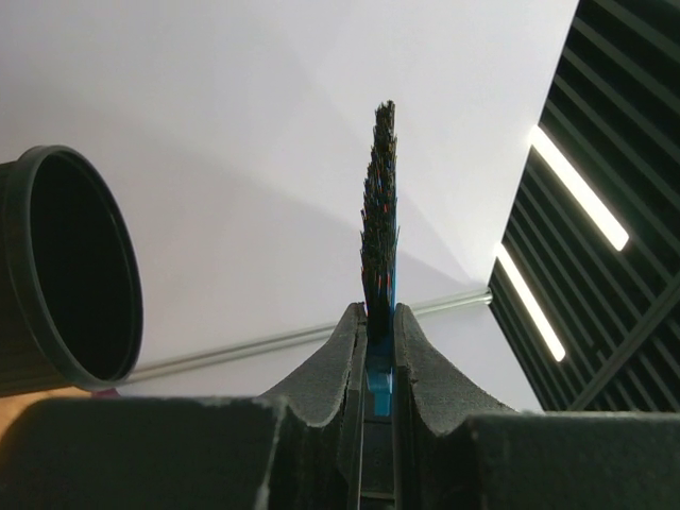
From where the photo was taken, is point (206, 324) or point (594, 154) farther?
point (594, 154)

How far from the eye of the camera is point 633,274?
8.479 feet

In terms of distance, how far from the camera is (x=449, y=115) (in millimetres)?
738

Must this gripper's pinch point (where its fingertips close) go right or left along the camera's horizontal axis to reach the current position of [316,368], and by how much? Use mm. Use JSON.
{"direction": "left", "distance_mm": 18}

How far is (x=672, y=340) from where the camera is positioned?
247.4 cm

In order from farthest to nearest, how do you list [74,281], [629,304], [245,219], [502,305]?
[502,305] → [629,304] → [245,219] → [74,281]

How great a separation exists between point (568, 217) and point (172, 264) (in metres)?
2.949

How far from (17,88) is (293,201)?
1.281 ft

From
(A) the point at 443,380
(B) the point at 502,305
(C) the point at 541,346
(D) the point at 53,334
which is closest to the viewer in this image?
(A) the point at 443,380

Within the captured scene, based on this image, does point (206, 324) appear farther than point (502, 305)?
No

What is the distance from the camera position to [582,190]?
287.4cm

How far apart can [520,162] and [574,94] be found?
2.543 meters

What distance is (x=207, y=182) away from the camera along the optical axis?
28.91 inches

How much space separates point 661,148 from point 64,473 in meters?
3.061

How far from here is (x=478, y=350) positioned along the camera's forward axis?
3.553ft

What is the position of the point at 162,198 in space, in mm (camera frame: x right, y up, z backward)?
(-273, 88, -736)

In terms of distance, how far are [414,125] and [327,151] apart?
0.484 feet

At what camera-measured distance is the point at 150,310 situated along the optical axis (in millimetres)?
935

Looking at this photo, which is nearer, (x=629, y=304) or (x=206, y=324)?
(x=206, y=324)

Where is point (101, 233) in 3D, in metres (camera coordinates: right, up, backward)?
(-0.276, 0.025, -0.559)

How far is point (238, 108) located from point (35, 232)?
28.8 cm

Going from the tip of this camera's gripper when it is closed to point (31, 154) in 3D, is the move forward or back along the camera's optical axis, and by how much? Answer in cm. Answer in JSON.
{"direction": "forward", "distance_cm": 27.0}

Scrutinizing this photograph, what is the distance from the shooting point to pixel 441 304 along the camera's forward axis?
3.830ft

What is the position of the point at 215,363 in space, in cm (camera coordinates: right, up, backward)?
(-28.5, -25.1, -108.6)

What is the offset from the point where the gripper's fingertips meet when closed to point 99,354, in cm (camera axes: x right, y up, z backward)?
(-27.5, -9.0, -37.6)

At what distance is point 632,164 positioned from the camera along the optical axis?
258.2 centimetres

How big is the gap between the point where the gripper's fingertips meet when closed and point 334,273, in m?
0.836
